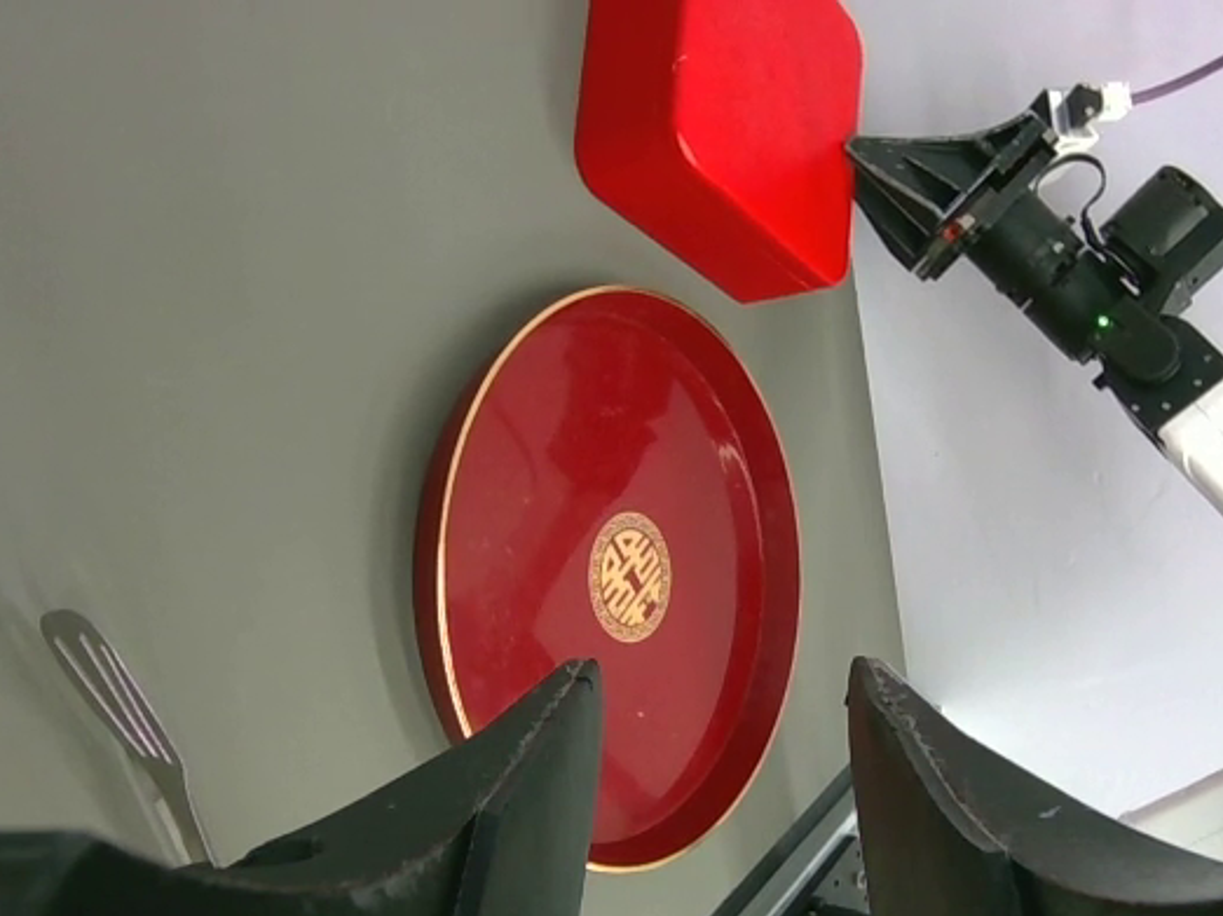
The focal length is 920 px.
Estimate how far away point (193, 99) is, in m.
0.310
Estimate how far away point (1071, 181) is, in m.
0.696
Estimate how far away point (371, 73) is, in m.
0.368
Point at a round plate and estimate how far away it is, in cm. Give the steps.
Pixel: (607, 509)
Opposite edges: (606, 289), (606, 867)
Size in pixels = 867 - 289 = 578 px
True size: about 29.0 cm
Distance from the camera = focal length * true size / size in pixels = 920 * 29.0 / 578 = 46.2 cm
